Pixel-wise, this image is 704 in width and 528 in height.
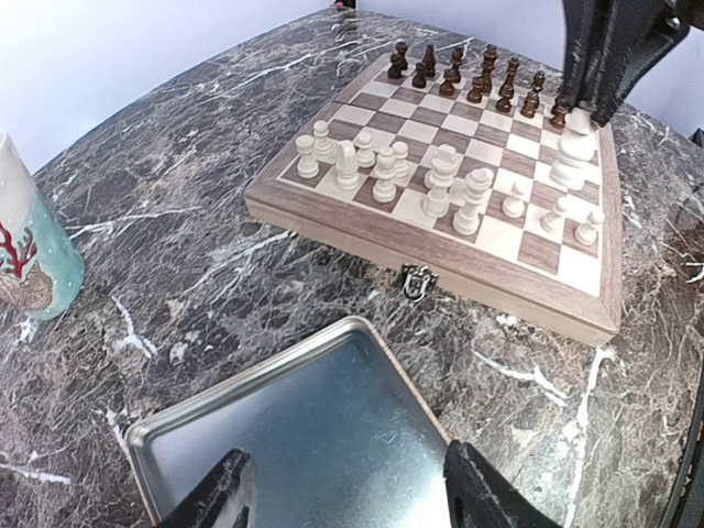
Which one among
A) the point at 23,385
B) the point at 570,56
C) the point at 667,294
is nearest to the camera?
the point at 570,56

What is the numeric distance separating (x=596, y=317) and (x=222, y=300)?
0.252m

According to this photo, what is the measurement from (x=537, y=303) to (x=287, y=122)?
11.68 inches

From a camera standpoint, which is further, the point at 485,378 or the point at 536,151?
the point at 536,151

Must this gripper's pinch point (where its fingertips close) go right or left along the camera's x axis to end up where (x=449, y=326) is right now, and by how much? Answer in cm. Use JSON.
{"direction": "right", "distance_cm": 6.6}

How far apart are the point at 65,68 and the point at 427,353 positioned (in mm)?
539

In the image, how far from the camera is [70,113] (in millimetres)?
399

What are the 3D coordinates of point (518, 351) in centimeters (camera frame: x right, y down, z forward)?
(11.4, 5.6, 22.2)

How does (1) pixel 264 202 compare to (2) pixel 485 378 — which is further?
(1) pixel 264 202

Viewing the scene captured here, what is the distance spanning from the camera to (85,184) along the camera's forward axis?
1.131ft

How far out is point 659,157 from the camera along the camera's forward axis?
0.339 metres

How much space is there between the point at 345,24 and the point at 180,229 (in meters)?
0.483

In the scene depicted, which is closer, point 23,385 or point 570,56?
point 570,56

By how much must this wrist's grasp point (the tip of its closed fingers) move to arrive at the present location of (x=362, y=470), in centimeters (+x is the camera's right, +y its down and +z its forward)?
(0.8, 5.8, 9.3)

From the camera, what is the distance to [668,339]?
21.3 centimetres

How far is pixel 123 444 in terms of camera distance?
19.3 centimetres

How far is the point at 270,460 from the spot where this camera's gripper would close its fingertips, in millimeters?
120

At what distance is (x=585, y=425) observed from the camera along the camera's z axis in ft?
0.618

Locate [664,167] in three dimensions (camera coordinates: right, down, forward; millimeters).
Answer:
(388, -117, 329)

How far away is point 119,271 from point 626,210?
459 millimetres

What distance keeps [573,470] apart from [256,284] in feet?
0.795

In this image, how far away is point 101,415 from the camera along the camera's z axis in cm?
20.4

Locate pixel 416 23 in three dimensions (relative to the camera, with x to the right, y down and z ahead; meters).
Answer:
(0.128, -0.420, 0.557)

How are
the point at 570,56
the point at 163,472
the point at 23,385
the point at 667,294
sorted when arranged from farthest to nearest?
the point at 667,294, the point at 23,385, the point at 163,472, the point at 570,56

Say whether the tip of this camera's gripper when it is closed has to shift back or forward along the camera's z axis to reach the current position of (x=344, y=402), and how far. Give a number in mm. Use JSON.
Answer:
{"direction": "forward", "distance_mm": 117}

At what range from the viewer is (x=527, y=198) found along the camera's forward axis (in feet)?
0.868

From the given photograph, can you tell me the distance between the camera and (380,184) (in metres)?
0.261
